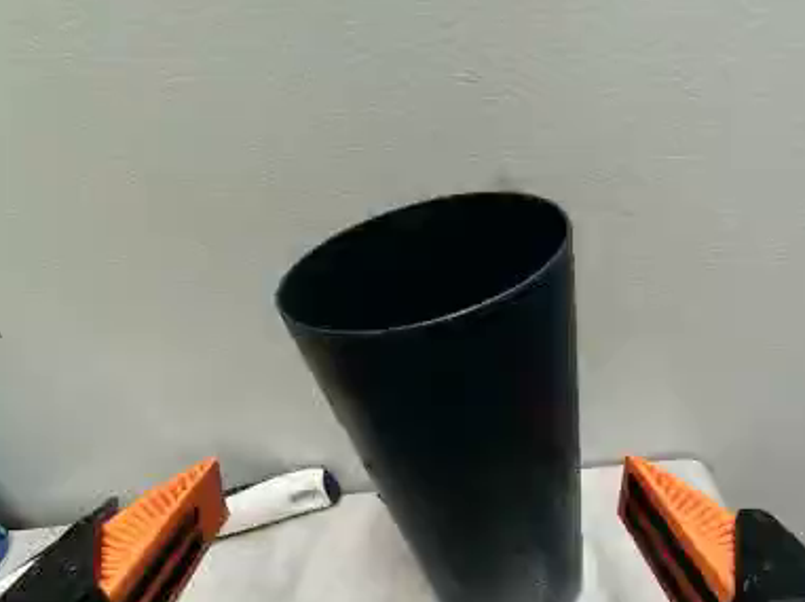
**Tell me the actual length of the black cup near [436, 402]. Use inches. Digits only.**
6

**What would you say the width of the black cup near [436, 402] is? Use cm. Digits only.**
7

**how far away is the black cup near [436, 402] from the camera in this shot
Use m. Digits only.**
0.13

